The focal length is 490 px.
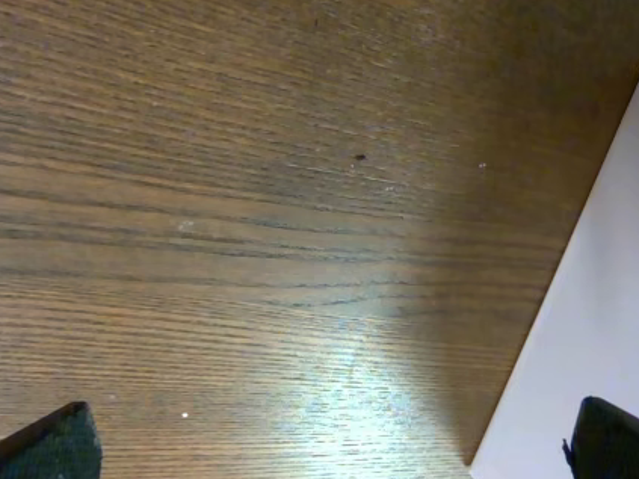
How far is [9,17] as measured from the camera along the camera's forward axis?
0.381 feet

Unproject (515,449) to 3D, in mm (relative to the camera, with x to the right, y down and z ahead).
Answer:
(81, 87, 195)

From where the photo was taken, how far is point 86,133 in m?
0.129

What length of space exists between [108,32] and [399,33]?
0.079m

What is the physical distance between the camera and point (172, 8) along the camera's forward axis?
4.93 inches

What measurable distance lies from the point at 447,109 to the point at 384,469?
0.484 feet

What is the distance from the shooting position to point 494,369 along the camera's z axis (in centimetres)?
20.5

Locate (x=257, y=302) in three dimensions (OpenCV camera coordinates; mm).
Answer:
(-20, 21, 160)

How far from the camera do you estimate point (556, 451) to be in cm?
17.8

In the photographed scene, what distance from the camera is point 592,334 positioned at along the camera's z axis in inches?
6.87

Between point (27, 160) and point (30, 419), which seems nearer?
point (27, 160)

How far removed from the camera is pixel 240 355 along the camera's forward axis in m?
0.164

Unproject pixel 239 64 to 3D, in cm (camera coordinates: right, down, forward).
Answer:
(-2.1, -4.7, 13.4)

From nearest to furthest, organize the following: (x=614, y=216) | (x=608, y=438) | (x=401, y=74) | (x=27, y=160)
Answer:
(x=608, y=438) → (x=27, y=160) → (x=401, y=74) → (x=614, y=216)

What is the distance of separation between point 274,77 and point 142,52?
1.35 inches

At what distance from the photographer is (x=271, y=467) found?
18.5 centimetres

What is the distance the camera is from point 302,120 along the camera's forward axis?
0.474ft

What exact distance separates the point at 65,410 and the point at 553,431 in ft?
0.554

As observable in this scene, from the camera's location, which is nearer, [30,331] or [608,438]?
[608,438]

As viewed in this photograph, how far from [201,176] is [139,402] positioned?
7.7 centimetres

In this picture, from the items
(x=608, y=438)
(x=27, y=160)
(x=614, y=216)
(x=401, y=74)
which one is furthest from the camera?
(x=614, y=216)

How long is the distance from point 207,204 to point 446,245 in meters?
0.085

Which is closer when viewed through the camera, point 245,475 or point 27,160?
point 27,160
